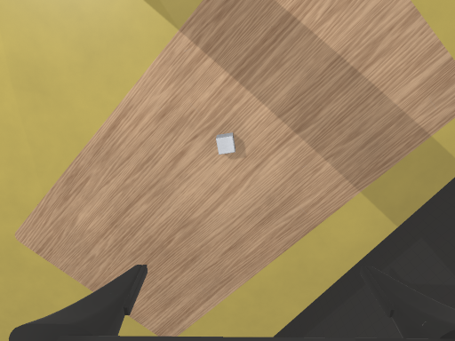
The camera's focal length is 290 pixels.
Please report the left/right offset of pixel 35,67 from the gripper. A rough figure will do. Tell me briefly.
Estimate: 25 centimetres left.

What's the straight-line gap from fingertip to the block near 226,143? A rough figure will do. Tell me briefly.
24 centimetres away.

Where's pixel 360,140 relative to you, gripper frame, all three ways? A rough figure will do. Tell me briefly.
16 centimetres right, 0 centimetres up and 26 centimetres forward from the fingertips.

